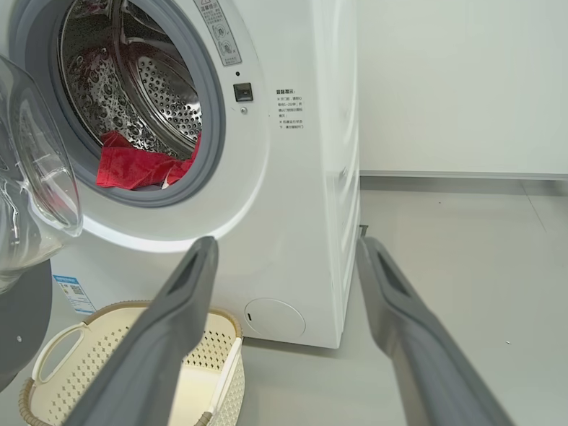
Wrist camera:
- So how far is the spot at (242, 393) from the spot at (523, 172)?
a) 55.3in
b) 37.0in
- b) 37.0in
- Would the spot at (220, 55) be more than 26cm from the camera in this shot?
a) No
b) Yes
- b) Yes
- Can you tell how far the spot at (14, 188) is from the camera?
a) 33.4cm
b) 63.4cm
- a) 33.4cm
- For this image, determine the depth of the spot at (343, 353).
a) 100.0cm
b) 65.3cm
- b) 65.3cm
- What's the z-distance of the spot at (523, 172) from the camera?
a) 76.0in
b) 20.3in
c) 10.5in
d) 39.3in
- d) 39.3in
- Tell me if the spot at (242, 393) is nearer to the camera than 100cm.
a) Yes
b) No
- a) Yes
